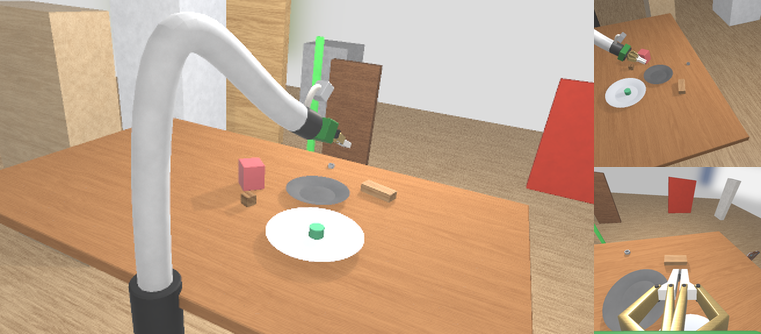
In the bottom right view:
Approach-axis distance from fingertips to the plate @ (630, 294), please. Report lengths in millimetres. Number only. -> 99
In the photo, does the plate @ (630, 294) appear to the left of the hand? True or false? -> True
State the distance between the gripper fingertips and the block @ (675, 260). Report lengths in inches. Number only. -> 8.9
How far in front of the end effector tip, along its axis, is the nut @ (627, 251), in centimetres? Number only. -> 24.3
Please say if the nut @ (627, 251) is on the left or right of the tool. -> left
